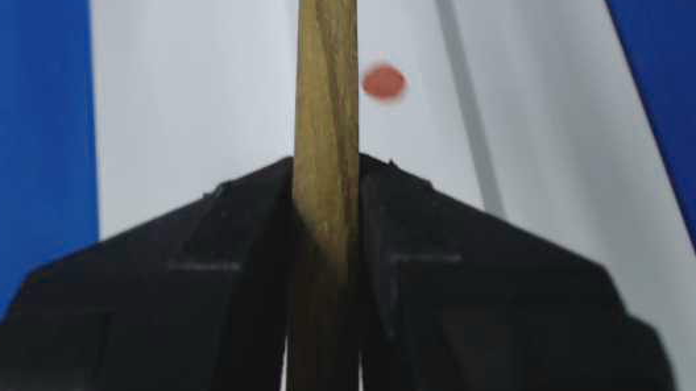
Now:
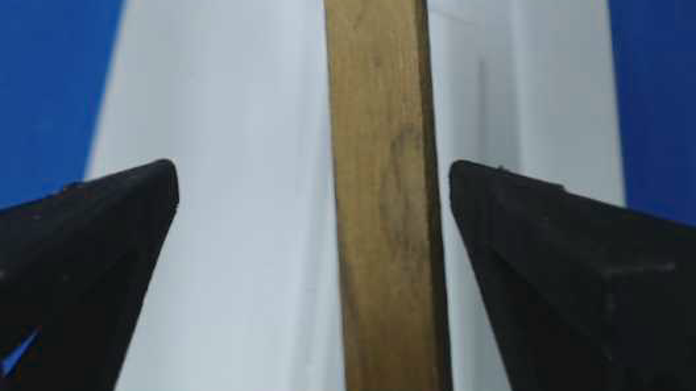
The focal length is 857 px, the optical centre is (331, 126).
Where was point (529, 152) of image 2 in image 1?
out of view
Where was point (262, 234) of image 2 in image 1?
[260, 104]
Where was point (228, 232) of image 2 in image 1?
[230, 110]
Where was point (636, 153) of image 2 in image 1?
out of view
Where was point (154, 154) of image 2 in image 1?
[151, 65]
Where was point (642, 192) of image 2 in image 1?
out of view
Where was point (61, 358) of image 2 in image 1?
on the gripper
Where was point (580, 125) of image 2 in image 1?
out of view
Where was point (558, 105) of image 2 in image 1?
out of view
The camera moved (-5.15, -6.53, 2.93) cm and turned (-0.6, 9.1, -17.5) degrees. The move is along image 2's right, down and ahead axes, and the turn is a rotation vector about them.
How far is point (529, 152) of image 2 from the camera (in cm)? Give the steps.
Same point in image 1: out of view, so can't triangulate
Depth ≈ 35.0 cm
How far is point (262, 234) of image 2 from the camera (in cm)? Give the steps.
Same point in image 1: (260, 104)
Lens distortion: small
Corrected for the turn = (260, 104) rotated by (0.6, -9.1, 17.5) degrees = (134, 53)
Parallax in y = 53 - 234 = -181 px
Pixels from centre = 53 - 126 = -73 px
Depth = (focal length × move down - pixels from centre × move ahead) / parallax = (857 × (-6.53) - (-73) × 2.93) / (-181) = (-5596.21 - (-213.89)) / (-181) = -5382.32 / (-181) = 29.7 cm
